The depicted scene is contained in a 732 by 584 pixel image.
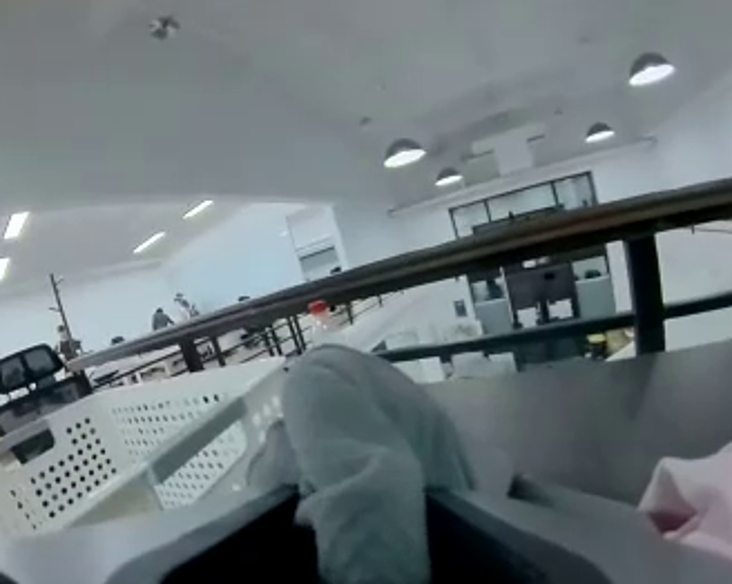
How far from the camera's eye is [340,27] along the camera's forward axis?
302.9cm

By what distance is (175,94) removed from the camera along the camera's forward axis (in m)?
2.705

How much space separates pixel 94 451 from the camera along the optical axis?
351 millimetres

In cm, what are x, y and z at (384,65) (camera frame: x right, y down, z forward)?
(23.8, -279.6, 377.8)

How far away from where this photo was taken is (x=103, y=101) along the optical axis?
84.70 inches

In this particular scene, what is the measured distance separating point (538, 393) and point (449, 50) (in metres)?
4.536

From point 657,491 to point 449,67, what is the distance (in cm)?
502.4

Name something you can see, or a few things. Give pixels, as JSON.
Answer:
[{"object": "grey garment", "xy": [360, 411]}]

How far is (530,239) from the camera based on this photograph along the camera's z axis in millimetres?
630

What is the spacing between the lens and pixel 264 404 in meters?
0.238

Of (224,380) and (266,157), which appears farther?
(266,157)

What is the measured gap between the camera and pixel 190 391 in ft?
1.086

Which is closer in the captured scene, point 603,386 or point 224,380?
point 224,380

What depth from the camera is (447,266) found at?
0.713 m

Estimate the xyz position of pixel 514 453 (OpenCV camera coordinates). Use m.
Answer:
(0.192, 0.205, 0.384)

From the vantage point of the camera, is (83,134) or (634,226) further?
(83,134)

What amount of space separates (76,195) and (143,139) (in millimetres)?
783

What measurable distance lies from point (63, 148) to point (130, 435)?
2794mm
